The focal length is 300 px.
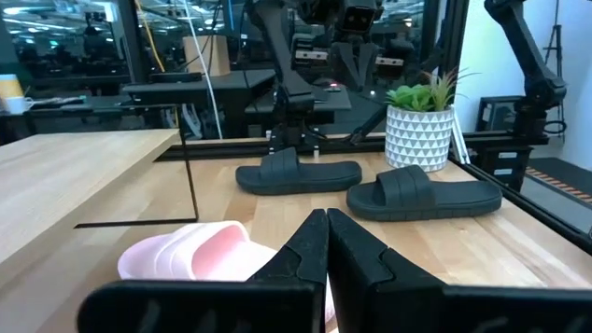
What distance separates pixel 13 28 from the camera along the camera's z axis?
2.808m

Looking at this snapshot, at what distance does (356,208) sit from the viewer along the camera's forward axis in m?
0.455

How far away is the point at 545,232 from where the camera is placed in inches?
16.16

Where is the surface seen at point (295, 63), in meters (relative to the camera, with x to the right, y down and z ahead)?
(-0.001, -0.160, 0.473)

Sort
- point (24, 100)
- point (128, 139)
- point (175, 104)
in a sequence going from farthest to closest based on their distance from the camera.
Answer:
1. point (24, 100)
2. point (175, 104)
3. point (128, 139)

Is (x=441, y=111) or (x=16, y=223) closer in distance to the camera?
(x=16, y=223)

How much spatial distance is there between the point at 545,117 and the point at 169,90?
118.7cm

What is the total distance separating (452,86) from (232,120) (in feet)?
2.481

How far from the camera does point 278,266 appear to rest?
0.064 m

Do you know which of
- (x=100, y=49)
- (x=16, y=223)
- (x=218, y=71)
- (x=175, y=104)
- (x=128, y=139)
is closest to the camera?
(x=16, y=223)

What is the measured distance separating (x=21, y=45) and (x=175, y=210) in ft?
11.553

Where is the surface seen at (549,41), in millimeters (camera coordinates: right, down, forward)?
(2648, -1307, 3115)

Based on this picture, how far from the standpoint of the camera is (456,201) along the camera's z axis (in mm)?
448

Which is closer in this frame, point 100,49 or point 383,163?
point 383,163

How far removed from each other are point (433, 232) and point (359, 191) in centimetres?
12.6

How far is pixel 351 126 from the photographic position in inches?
43.61

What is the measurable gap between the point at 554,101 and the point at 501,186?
323 millimetres

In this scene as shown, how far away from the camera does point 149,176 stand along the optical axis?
67.3 cm

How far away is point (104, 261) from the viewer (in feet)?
1.296

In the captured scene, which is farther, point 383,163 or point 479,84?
point 479,84

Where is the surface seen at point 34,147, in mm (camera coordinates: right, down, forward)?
(-312, -22, 360)

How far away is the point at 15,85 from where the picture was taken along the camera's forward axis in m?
1.918

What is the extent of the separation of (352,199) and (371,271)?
0.413 meters
